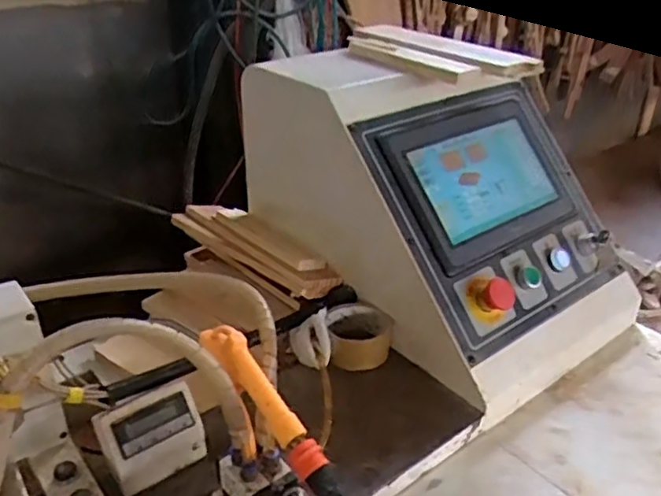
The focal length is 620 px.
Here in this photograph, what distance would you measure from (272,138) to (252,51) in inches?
24.60

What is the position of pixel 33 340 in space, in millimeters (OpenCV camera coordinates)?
(-257, 80, 539)

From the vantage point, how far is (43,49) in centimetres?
147.0

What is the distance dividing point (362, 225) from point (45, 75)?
108.8 cm

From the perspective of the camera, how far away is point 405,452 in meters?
0.67

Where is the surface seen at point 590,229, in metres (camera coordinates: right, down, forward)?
(0.375, -0.027, 0.898)

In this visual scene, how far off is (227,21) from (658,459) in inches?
44.66

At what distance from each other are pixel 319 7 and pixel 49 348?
1.06 meters

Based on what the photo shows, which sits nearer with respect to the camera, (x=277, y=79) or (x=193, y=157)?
(x=277, y=79)

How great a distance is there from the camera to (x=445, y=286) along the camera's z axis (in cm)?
71.6

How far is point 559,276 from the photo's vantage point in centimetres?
82.8

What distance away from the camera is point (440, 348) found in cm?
72.0

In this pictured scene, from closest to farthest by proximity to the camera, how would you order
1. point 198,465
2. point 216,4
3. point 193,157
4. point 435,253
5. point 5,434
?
point 5,434 < point 198,465 < point 435,253 < point 216,4 < point 193,157

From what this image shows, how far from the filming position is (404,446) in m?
0.67

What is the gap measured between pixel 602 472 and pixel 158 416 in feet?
1.54

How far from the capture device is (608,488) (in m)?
0.65

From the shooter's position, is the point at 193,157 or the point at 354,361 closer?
the point at 354,361

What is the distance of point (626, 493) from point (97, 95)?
4.700 ft

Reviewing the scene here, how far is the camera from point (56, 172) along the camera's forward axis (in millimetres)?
1580

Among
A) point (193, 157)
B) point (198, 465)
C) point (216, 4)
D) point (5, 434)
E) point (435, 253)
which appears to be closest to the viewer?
point (5, 434)

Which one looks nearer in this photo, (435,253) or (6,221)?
(435,253)

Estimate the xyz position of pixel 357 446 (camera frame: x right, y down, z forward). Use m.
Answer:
(0.029, 0.209, 0.656)

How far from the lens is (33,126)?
1.52 m
